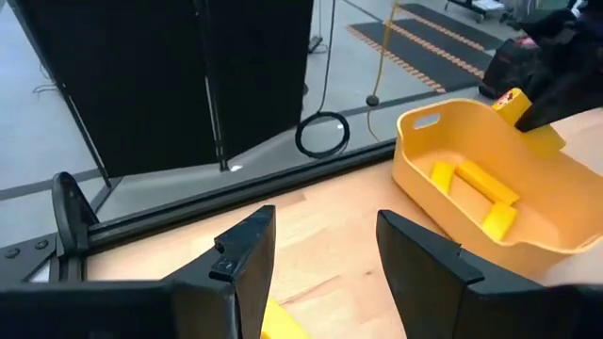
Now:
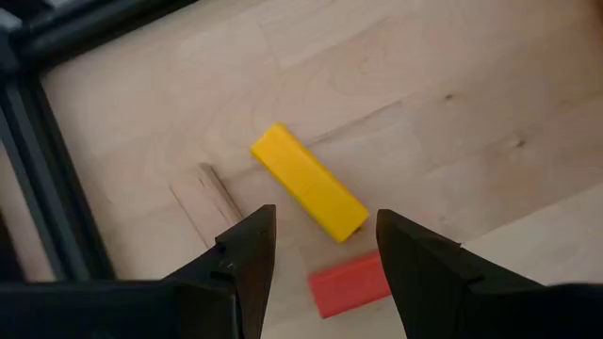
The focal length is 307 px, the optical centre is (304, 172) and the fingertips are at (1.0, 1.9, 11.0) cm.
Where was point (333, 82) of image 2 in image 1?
[295, 265]
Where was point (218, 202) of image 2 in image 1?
out of view
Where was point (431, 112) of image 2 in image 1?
[358, 282]
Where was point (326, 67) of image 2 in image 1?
[290, 256]
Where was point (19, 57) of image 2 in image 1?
[88, 243]
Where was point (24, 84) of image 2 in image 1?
[80, 260]
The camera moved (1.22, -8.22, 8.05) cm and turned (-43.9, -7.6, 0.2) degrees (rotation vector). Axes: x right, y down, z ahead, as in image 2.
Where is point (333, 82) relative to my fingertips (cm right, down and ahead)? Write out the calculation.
Match in image 1: (295, 265)
Lens distortion: small
Without the rotation = (295, 265) rotated by (43.9, 7.6, -0.2) degrees = (339, 15)
Shift in y = 15 - 82 = -67 px
Pixels from centre = 15 - 172 = -157 px
Depth = (focal length · move down - pixels from centre · move ahead) / shift = (307 · (-8.22) - (-157) · 8.05) / (-67) = (-2523.54 - (-1263.85)) / (-67) = -1259.69 / (-67) = 18.8 cm
Right of the camera = (x - centre x) · depth / focal length = (333 - 304) · 18.8 / 307 = 1.8 cm
Down from the camera = (y - centre y) · depth / focal length = (82 - 172) · 18.8 / 307 = -5.5 cm
Offset = (right, down, depth) - fingertips = (1.8, -5.5, 18.8) - (1.0, 1.9, 11.0) = (0.8, -7.4, 7.8) cm
Would the fingertips close on that exact spot? no
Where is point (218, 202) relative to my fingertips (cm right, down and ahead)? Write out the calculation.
Match in image 1: out of view, so can't triangulate
Depth by eye ≈ 17.7 cm
Right of the camera = (x - centre x) · depth / focal length = (218 - 304) · 17.7 / 307 = -5.0 cm
Down from the camera = (y - centre y) · depth / focal length = (202 - 172) · 17.7 / 307 = 1.7 cm
Offset = (right, down, depth) - fingertips = (-5.0, 1.7, 17.7) - (1.0, 1.9, 11.0) = (-6.0, -0.2, 6.7) cm
Would the fingertips close on that exact spot? no
